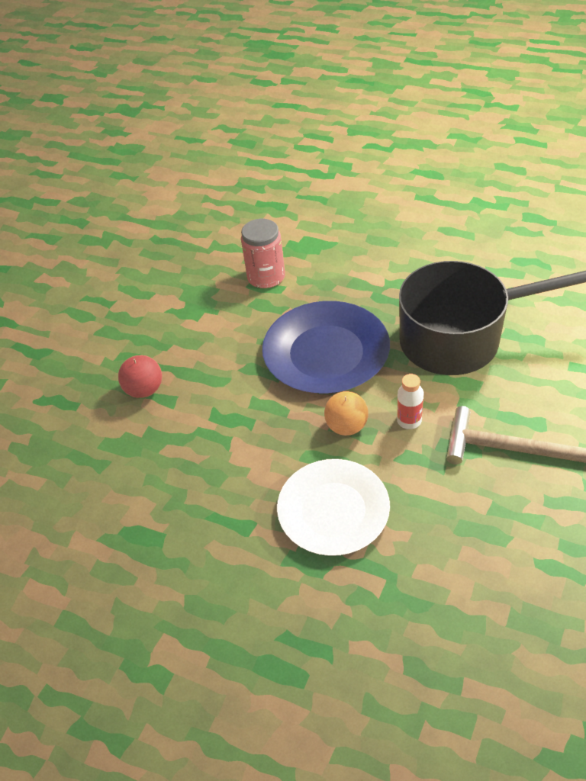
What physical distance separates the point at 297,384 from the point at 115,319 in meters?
0.450

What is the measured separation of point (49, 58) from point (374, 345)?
1.634 meters

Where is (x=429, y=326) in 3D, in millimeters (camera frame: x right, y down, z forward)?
(274, -127, 1579)

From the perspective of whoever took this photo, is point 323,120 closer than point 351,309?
No

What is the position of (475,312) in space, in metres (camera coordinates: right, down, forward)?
(0.369, -0.158, 1.595)

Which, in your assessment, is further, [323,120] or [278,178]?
[323,120]

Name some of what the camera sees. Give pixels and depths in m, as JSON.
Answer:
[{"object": "jar", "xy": [262, 253], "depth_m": 1.621}, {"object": "hammer", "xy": [503, 441], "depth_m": 1.358}]

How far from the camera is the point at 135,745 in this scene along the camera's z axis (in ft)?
3.613

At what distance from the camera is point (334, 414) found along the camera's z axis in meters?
1.379

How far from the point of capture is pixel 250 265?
165.5cm

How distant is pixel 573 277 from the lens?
1.447m

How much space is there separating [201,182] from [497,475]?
3.568 ft

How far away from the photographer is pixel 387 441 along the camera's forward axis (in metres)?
1.407

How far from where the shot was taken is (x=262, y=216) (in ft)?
6.125

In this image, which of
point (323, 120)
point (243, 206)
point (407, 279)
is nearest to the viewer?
point (407, 279)

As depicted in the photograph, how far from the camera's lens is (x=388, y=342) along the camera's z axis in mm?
1533

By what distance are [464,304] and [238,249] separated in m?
0.530

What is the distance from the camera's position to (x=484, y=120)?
2054 mm
